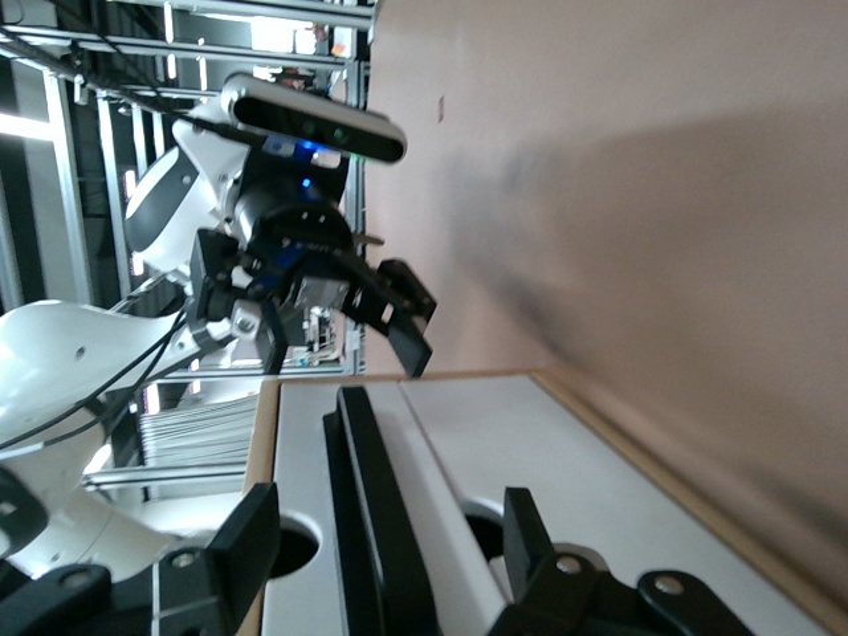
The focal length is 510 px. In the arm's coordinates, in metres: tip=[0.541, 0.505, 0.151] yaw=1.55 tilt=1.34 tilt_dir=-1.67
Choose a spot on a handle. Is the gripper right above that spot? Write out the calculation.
Handle: pixel (378, 512)
Going straight down, the gripper lands at: (393, 506)
Error right in the picture ≈ -0.003 m
Error up in the picture ≈ -0.002 m
Picture right, in the arm's axes = (cos(yaw), sin(yaw)) = (cos(1.55), sin(1.55)) = (0.021, 1.000)
Picture up, in the arm's axes = (-sin(yaw), cos(yaw)) = (-1.000, 0.021)
Move = error right · picture right + error up · picture up = -0.003 · (0.021, 1.000) + (-0.002) · (-1.000, 0.021) = (0.002, -0.003) m
New position = tip + move = (0.541, 0.505) + (0.002, -0.003) = (0.543, 0.502) m
Distance to move = √(0.002² + (-0.003)²) = 0.004 m
Lined up (within 0.02 m)? 0.004 < 0.02, so yes
